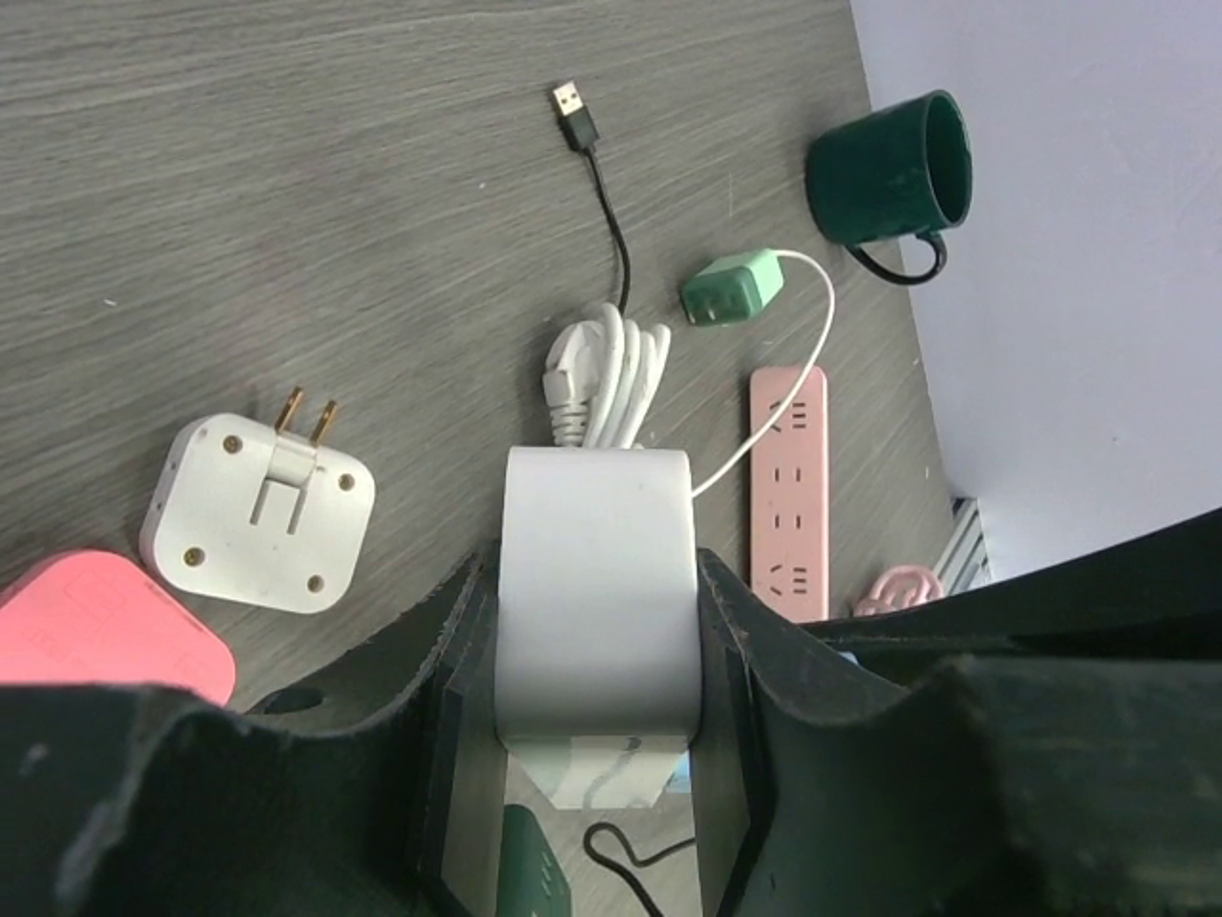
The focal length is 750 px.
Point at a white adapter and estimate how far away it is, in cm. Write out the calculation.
Pixel: (256, 520)
Edges: (233, 600), (293, 392)
Apparent size = sqrt((293 - 233)^2 + (600 - 392)^2) = 216 px
Physical size ≈ 6.9 cm
Depth = focal length * physical size / apparent size = 750 * 6.9 / 216 = 24.0 cm
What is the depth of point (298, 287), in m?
0.264
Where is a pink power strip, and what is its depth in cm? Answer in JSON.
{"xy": [791, 457], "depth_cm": 44.9}
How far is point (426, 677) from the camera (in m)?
0.080
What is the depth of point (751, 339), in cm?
47.3
